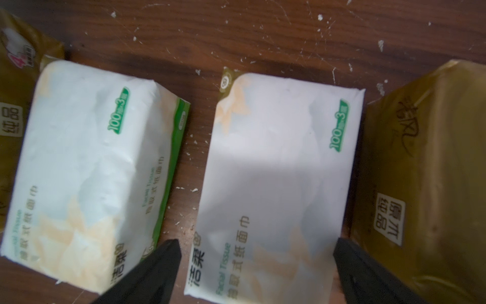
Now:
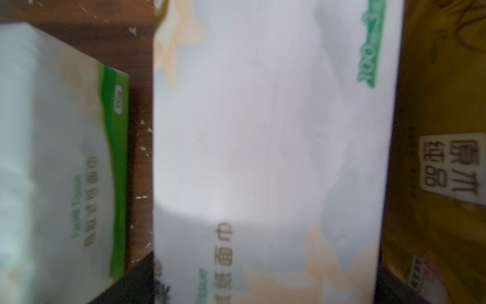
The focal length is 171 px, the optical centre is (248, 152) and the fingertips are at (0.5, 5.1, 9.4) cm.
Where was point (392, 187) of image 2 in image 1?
[359, 222]
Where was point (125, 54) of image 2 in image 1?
[190, 86]
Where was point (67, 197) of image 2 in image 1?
[146, 180]
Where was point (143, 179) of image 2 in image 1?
[183, 175]
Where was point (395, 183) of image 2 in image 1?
[361, 219]
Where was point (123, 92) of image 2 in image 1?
[185, 115]
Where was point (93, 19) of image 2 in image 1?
[173, 58]
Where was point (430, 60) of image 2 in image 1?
[389, 146]
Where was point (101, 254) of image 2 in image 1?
[151, 221]
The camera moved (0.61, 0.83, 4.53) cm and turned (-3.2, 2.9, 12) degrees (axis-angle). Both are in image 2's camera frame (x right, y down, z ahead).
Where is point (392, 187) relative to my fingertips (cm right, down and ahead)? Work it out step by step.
Same point in image 1: (359, 222)
Lens distortion: small
Corrected for the turn = (359, 222) rotated by (3.2, -2.9, -12) degrees = (356, 187)
Disparity in x = 356 − 392 = -36 px
Pixels from centre = 356 − 248 = 108 px
Depth = (focal length × move right − pixels from centre × move ahead) / disparity = (171 × 0.61 − 108 × 4.53) / (-36) = (104.31 − 489.24) / (-36) = -384.93 / (-36) = 10.7 cm
Right of the camera ≈ 9.0 cm
Down from the camera ≈ 2.0 cm
From the fingertips = (right, down, depth) − fingertips = (9.0, 2.0, 10.7) − (0.5, 5.1, 9.4) = (8.5, -3.1, 1.3) cm
Between the fingers? no
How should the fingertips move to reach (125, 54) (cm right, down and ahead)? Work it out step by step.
Same point in image 1: (190, 86)
Lens distortion: small
Corrected for the turn = (190, 86) rotated by (3.2, -2.9, -12) degrees = (165, 88)
Disparity in x = 165 − 125 = 40 px
Pixels from centre = 165 − 248 = -83 px
Depth = (focal length × move right − pixels from centre × move ahead) / disparity = (171 × 0.61 − (-83) × 4.53) / 40 = (104.31 − (-375.99)) / 40 = 480.3 / 40 = 12.0 cm
Right of the camera ≈ -8.7 cm
Down from the camera ≈ -6.5 cm
From the fingertips = (right, down, depth) − fingertips = (-8.7, -6.5, 12.0) − (0.5, 5.1, 9.4) = (-9.2, -11.6, 2.6) cm
Between the fingers? no
